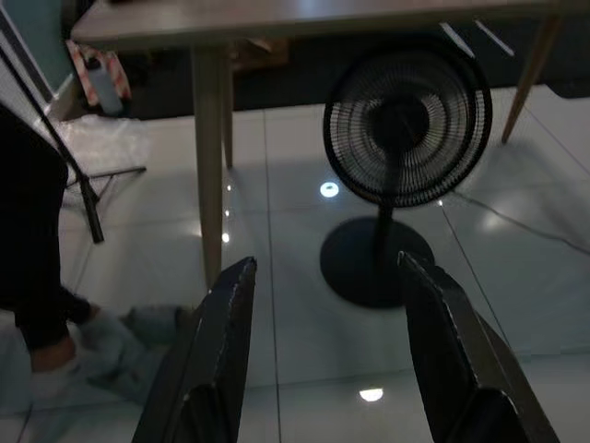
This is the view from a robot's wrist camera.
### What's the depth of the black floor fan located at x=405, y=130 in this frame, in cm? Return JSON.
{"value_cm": 73.0}

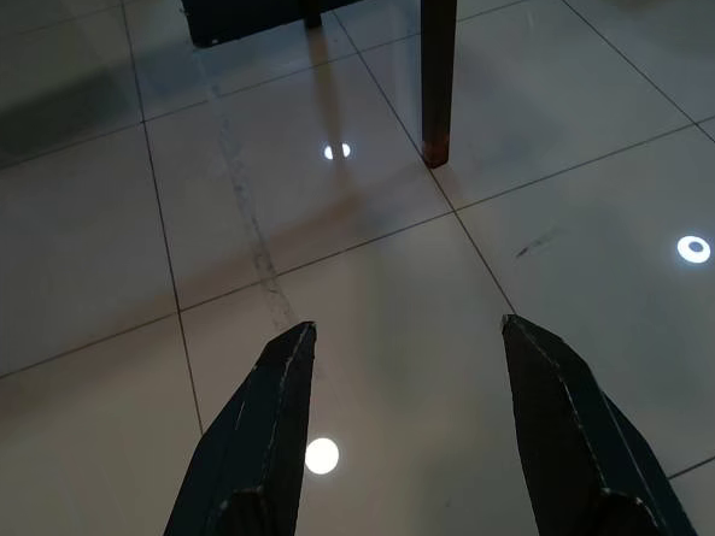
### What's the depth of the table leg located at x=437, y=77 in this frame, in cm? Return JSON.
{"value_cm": 83.6}

